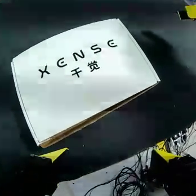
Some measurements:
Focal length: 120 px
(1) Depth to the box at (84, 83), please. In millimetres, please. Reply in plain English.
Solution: Looking through the camera, the box at (84, 83) is about 157 mm away.
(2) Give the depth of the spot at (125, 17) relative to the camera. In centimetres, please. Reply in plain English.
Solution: The spot at (125, 17) sits 23.6 cm from the camera.
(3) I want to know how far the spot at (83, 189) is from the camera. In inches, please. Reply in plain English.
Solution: The camera sees the spot at (83, 189) at a depth of 28.6 in.
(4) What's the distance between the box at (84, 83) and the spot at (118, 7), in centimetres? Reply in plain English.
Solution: Measured point to point, the box at (84, 83) and the spot at (118, 7) are 24.6 cm apart.
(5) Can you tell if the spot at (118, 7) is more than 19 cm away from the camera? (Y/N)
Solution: Y.
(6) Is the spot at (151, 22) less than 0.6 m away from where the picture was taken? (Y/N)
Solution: Y.
